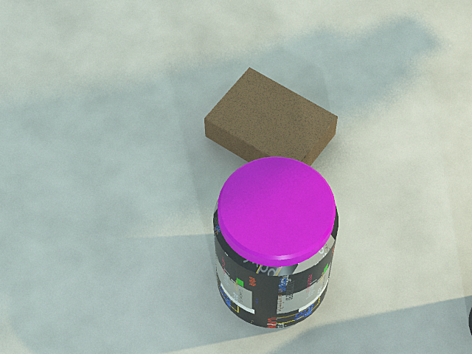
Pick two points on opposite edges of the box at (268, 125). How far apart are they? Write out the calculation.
Actual size ~ 9.7 cm
Endpoints: (221, 99), (319, 153)
Apparent size = sqrt((319 - 221)**2 + (153 - 99)**2) = 112 px
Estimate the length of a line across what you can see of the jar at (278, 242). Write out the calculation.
Actual size ~ 8.4 cm
Endpoints: (214, 242), (335, 242)
Apparent size = 335 - 214 = 121 px
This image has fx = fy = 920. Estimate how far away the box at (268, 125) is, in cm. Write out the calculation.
Depth = focal length * actual size / apparent size = 920 * 9.7 / 112 = 79.7 cm
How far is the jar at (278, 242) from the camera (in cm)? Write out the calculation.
Depth = focal length * actual size / apparent size = 920 * 8.4 / 121 = 63.9 cm
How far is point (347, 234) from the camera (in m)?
0.763
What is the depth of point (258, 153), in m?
0.777
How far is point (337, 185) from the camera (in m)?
0.788
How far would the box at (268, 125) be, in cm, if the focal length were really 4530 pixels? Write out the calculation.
Depth = focal length * actual size / apparent size = 4530 * 9.7 / 112 = 392.3 cm
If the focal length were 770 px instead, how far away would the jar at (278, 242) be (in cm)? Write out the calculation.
Depth = focal length * actual size / apparent size = 770 * 8.4 / 121 = 53.5 cm
